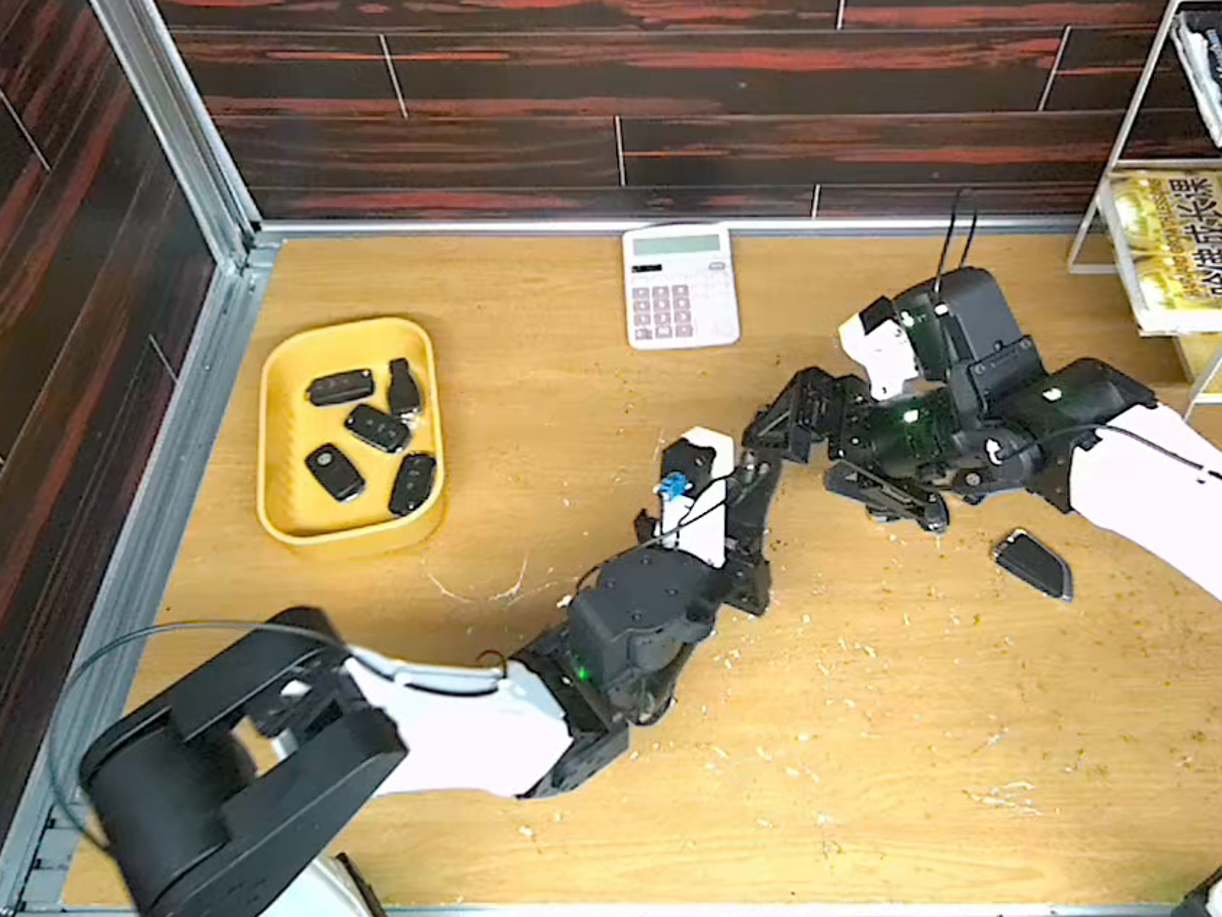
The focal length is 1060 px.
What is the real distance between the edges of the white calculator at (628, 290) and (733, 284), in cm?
11.5
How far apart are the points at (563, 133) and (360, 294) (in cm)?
28.3
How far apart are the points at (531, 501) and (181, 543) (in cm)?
32.6
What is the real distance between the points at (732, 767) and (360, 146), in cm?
75.5
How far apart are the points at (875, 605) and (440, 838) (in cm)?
40.8
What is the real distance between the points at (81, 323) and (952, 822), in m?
0.862
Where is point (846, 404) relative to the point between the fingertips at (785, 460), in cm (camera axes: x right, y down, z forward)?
3.4, -5.0, -9.2
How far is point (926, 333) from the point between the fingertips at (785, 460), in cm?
20.0
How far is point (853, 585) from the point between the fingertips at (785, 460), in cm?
20.1
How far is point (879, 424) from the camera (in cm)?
72.8
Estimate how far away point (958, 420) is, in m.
0.682
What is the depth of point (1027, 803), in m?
0.840
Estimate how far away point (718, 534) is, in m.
0.728
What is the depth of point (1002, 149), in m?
1.190
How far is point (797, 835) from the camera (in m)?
0.827
